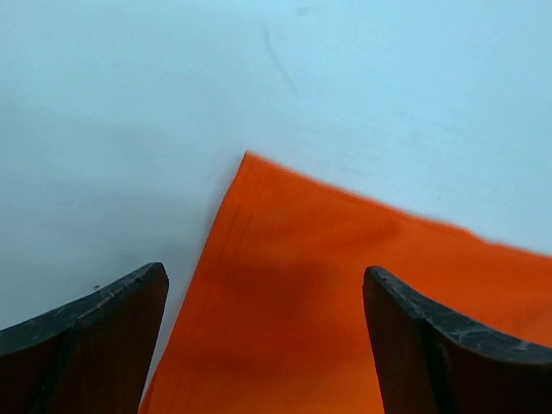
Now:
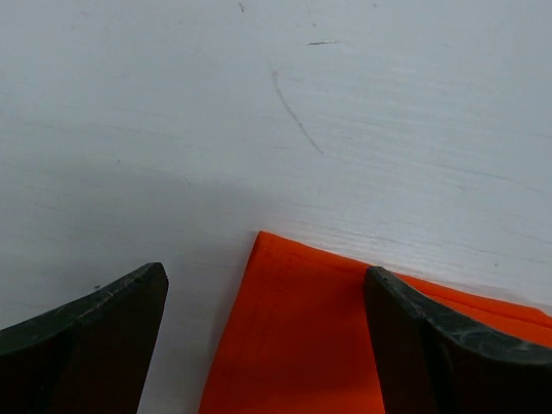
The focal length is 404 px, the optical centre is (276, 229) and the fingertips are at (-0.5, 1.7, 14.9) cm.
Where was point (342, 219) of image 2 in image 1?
[313, 150]
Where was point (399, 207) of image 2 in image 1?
[361, 144]
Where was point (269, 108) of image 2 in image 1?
[260, 58]
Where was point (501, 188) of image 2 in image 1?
[446, 135]
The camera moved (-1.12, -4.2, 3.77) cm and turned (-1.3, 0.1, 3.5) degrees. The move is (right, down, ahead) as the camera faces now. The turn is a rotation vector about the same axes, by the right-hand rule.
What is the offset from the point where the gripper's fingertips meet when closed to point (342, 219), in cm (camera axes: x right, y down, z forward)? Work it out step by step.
Match in image 1: (313, 150)
Lens distortion: small
Corrected for the turn = (313, 150) rotated by (1.3, -0.1, -3.5) degrees = (307, 138)
Shift in y = 138 − 219 = -81 px
Pixels from centre = 138 − 229 = -91 px
Depth = (focal length × move down − pixels from centre × move ahead) / shift = (404 × (-4.2) − (-91) × 3.77) / (-81) = (-1696.8 − (-343.07)) / (-81) = -1353.73 / (-81) = 16.7 cm
Right of the camera = (x − centre x) × depth / focal length = (342 − 276) × 16.7 / 404 = 2.7 cm
Down from the camera = (y − centre y) × depth / focal length = (219 − 229) × 16.7 / 404 = -0.4 cm
Offset = (right, down, depth) − fingertips = (2.7, -0.4, 16.7) − (-0.5, 1.7, 14.9) = (3.2, -2.1, 1.8) cm
Between the fingers? no
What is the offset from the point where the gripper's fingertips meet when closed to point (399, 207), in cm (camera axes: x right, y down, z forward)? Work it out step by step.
Match in image 1: (361, 144)
Lens distortion: small
Corrected for the turn = (361, 144) rotated by (1.3, -0.1, -3.5) degrees = (355, 129)
Shift in y = 129 − 207 = -78 px
Pixels from centre = 129 − 229 = -100 px
Depth = (focal length × move down − pixels from centre × move ahead) / shift = (404 × (-4.2) − (-100) × 3.77) / (-78) = (-1696.8 − (-377)) / (-78) = -1319.8 / (-78) = 16.9 cm
Right of the camera = (x − centre x) × depth / focal length = (399 − 276) × 16.9 / 404 = 5.1 cm
Down from the camera = (y − centre y) × depth / focal length = (207 − 229) × 16.9 / 404 = -0.9 cm
Offset = (right, down, depth) − fingertips = (5.1, -0.9, 16.9) − (-0.5, 1.7, 14.9) = (5.6, -2.6, 2.0) cm
Between the fingers? no
